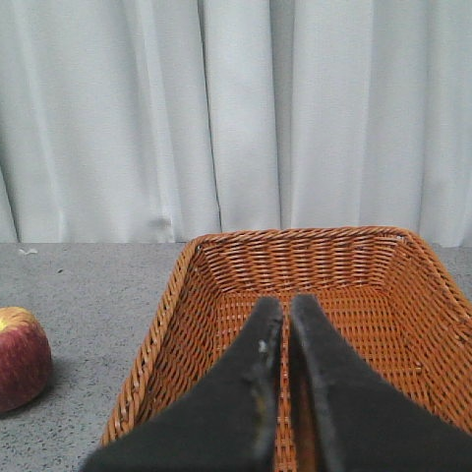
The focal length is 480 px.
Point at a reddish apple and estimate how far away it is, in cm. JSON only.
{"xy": [9, 346], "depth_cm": 34.5}
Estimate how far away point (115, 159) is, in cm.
61.9
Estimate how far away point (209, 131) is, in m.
0.601
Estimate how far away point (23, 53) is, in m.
0.576
